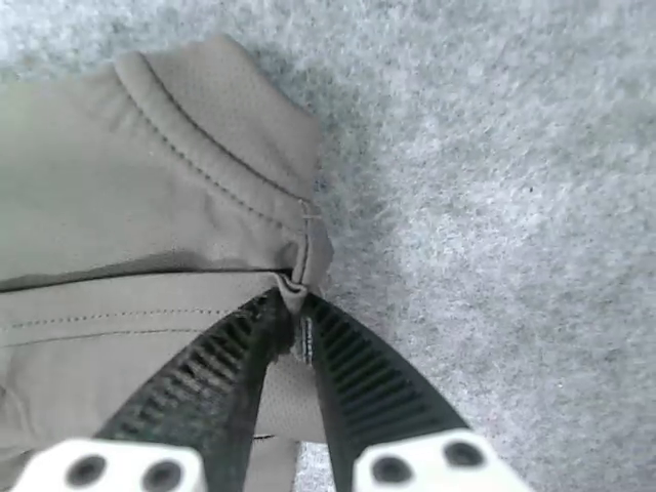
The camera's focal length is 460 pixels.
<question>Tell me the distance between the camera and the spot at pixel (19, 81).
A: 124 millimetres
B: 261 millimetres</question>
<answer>A</answer>
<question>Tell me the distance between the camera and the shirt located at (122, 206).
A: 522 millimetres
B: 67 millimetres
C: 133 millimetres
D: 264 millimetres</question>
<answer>C</answer>
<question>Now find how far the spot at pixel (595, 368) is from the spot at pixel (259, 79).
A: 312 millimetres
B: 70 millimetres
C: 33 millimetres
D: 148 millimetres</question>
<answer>D</answer>
